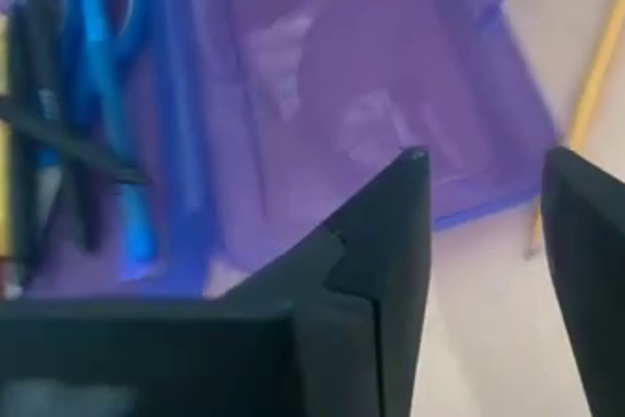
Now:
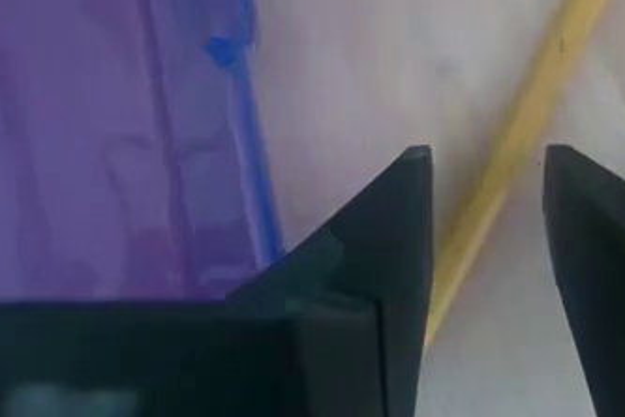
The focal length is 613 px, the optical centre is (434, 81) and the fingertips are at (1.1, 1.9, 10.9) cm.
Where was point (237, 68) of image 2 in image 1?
[498, 18]
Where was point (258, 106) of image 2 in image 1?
[521, 32]
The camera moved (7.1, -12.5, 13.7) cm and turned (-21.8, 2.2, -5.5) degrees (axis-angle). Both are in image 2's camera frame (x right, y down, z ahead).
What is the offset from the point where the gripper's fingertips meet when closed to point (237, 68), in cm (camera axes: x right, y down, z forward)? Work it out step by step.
In image 1: (498, 18)
Lens distortion: small
Corrected for the turn = (498, 18) rotated by (21.8, -2.2, 5.5) degrees = (499, -233)
Disparity in y = -233 - 68 = -301 px
Pixels from centre = -233 - 81 = -314 px
Depth = (focal length · move down - pixels from centre · move ahead) / disparity = (613 · (-12.5) - (-314) · 13.7) / (-301) = (-7662.5 - (-4301.8)) / (-301) = -3360.7 / (-301) = 11.2 cm
Right of the camera = (x - centre x) · depth / focal length = (237 - 434) · 11.2 / 613 = -3.6 cm
Down from the camera = (y - centre y) · depth / focal length = (68 - 81) · 11.2 / 613 = -0.2 cm
Offset = (right, down, depth) - fingertips = (-3.6, -0.2, 11.2) - (1.1, 1.9, 10.9) = (-4.7, -2.1, 0.3) cm
Would closing now pinch that exact spot? no
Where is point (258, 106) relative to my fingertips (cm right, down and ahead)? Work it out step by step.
In image 1: (521, 32)
Lens distortion: small
Corrected for the turn = (521, 32) rotated by (21.8, -2.2, 5.5) degrees = (522, -213)
Disparity in y = -213 - 106 = -319 px
Pixels from centre = -213 - 81 = -294 px
Depth = (focal length · move down - pixels from centre · move ahead) / disparity = (613 · (-12.5) - (-294) · 13.7) / (-319) = (-7662.5 - (-4027.8)) / (-319) = -3634.7 / (-319) = 11.4 cm
Right of the camera = (x - centre x) · depth / focal length = (258 - 434) · 11.4 / 613 = -3.3 cm
Down from the camera = (y - centre y) · depth / focal length = (106 - 81) · 11.4 / 613 = 0.5 cm
Offset = (right, down, depth) - fingertips = (-3.3, 0.5, 11.4) - (1.1, 1.9, 10.9) = (-4.4, -1.4, 0.5) cm
Would closing now pinch that exact spot? maybe
